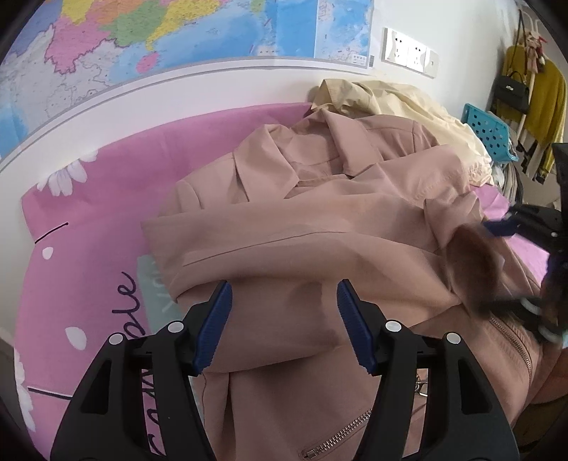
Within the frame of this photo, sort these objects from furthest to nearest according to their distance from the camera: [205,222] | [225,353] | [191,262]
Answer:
[205,222] → [191,262] → [225,353]

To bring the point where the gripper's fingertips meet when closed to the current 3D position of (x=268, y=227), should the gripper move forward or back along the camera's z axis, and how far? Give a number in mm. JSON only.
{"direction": "forward", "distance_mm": 33}

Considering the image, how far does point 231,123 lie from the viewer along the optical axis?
31.7cm

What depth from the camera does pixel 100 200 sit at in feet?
0.887

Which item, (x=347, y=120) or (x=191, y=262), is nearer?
(x=191, y=262)

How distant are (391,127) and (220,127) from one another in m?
0.265

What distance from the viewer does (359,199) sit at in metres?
0.188

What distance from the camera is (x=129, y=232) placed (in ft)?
0.699

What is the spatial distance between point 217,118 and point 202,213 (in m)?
0.214

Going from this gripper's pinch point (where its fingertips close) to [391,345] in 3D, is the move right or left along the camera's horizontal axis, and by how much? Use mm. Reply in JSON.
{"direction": "right", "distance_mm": 39}

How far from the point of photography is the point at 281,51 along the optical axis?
0.895ft

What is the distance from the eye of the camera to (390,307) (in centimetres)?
12.7

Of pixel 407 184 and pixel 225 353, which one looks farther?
pixel 407 184

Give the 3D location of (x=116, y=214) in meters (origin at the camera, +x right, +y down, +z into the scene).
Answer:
(-0.235, -0.020, 0.241)

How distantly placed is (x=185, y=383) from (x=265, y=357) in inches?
2.63

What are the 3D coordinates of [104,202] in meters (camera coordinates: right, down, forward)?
(-0.302, -0.043, 0.274)

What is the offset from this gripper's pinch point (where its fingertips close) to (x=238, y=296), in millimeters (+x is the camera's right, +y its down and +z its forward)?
(-27, 6, -8)

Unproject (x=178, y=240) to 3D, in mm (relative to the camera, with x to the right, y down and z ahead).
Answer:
(-83, 10, 157)

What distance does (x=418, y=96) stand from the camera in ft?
1.083

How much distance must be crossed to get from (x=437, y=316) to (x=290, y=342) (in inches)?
4.73

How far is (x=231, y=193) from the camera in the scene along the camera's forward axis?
0.746 feet

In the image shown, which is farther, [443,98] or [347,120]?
[443,98]

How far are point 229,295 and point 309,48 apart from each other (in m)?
0.393

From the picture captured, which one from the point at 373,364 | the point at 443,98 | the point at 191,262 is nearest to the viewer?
the point at 373,364

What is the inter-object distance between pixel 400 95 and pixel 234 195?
360 millimetres

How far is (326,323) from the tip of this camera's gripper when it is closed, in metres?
0.034

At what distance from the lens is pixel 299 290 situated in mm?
125
